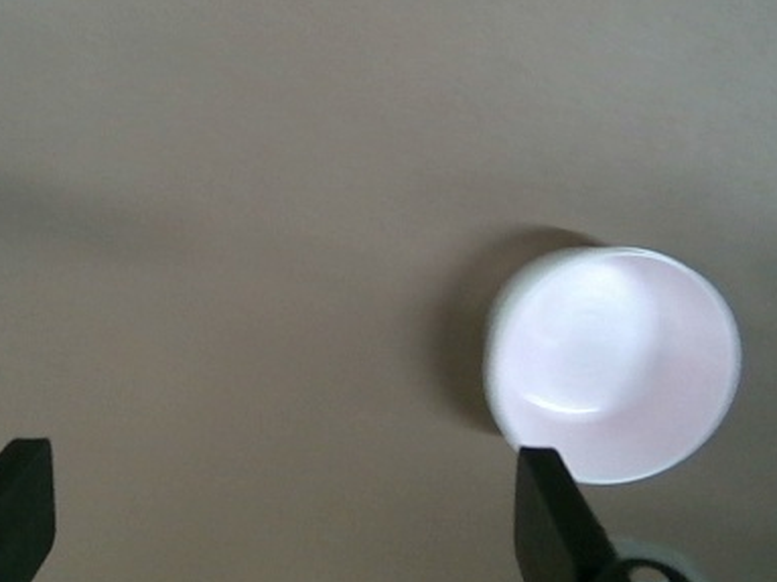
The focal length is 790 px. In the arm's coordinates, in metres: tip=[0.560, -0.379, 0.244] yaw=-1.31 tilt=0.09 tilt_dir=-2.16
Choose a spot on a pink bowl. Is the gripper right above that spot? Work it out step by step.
Pink bowl: pixel (615, 361)
Where the gripper would land: (288, 243)
Error right in the picture ≈ 0.168 m
Error up in the picture ≈ -0.066 m
Picture right, in the arm's axes = (cos(yaw), sin(yaw)) = (cos(-1.31), sin(-1.31)) = (0.258, -0.966)
Picture up, in the arm's axes = (-sin(yaw), cos(yaw)) = (0.966, 0.258)
Move = error right × picture right + error up × picture up = 0.168 × (0.258, -0.966) + (-0.066) × (0.966, 0.258) = (-0.020, -0.179) m
New position = tip + move = (0.560, -0.379) + (-0.020, -0.179) = (0.540, -0.558) m
Length of the move = √((-0.020)² + (-0.179)²) = 0.180 m
Lined up (within 0.02 m)? 0.180 ≥ 0.02, so no
